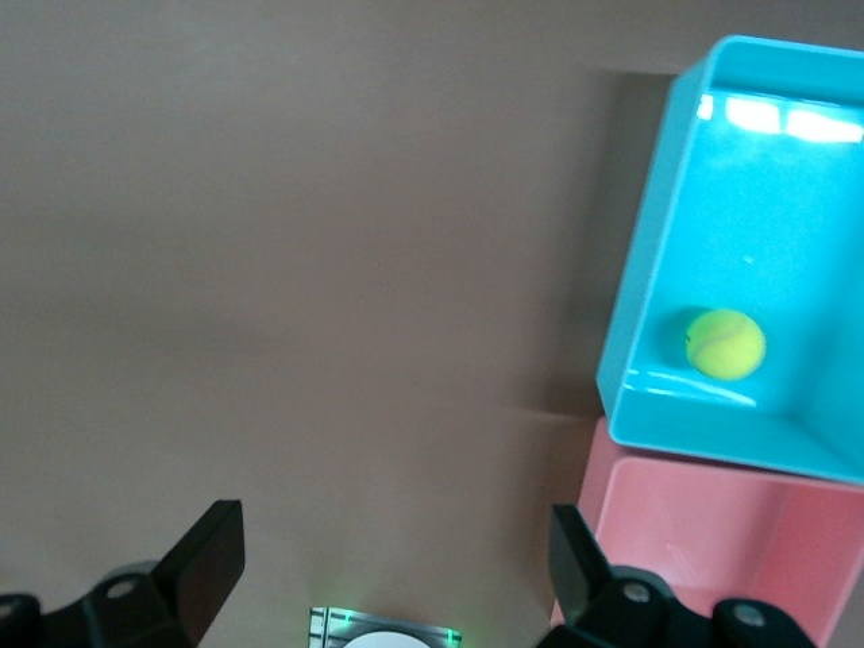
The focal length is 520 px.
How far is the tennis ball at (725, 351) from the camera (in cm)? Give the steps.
Physical span ≈ 6.5 cm
Edge pixels: (725, 309), (725, 380)
Span in the image = 380 - 309 = 71 px
Depth = focal length * physical span / span in the image = 520 * 6.5 / 71 = 47.6 cm
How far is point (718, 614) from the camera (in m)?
0.097
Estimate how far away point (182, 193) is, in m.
0.510
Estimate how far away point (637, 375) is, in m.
0.530
